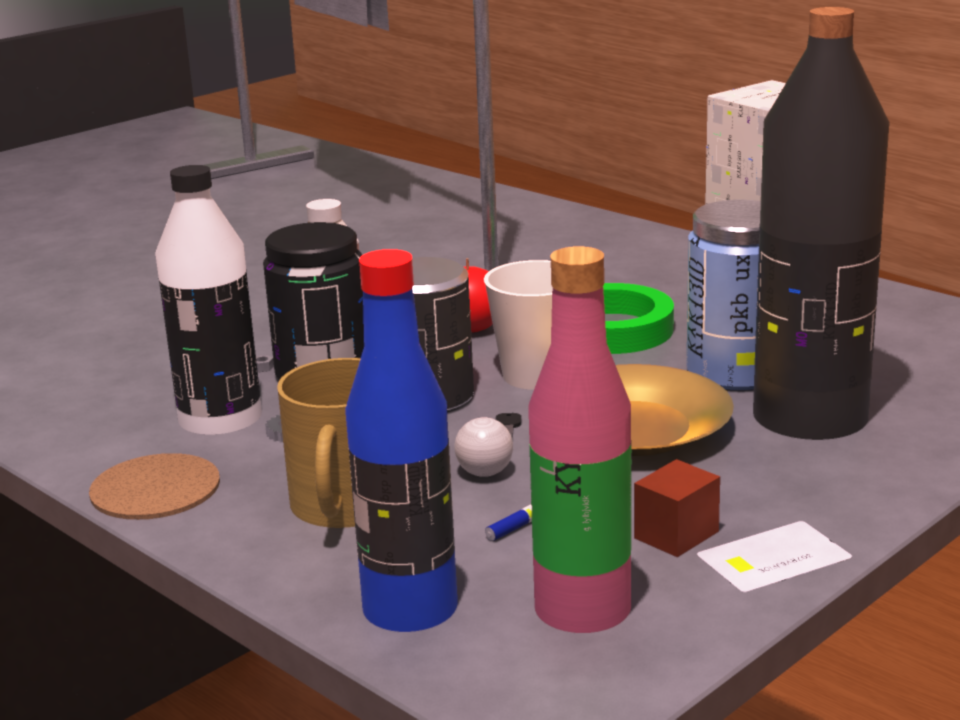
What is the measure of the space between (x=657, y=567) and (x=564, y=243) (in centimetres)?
63.9

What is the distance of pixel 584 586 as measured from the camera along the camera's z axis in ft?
2.91

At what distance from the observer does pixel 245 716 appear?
2374mm

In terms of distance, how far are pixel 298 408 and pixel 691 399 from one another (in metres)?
0.33

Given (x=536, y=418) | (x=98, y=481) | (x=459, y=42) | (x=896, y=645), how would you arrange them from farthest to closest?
(x=459, y=42)
(x=896, y=645)
(x=98, y=481)
(x=536, y=418)

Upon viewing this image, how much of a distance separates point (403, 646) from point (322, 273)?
39.1 centimetres

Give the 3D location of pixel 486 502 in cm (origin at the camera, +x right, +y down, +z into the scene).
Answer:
(0.5, 10.1, 105.1)

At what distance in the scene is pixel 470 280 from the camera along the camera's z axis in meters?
1.31

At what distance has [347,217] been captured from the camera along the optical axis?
1.66 meters

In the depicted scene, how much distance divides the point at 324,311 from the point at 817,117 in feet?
1.38

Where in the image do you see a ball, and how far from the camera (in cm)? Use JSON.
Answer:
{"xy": [483, 447], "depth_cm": 106.2}

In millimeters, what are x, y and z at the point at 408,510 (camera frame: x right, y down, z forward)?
(-42, 88, 874)

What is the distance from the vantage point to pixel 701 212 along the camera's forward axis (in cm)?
118.7

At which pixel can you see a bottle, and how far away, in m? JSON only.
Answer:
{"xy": [580, 459], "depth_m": 0.852}

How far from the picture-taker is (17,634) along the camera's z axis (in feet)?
7.19

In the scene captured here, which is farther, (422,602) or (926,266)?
(926,266)

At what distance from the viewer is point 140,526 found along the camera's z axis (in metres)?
1.04

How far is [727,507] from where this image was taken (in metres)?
1.03

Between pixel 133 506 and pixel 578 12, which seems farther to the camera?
pixel 578 12
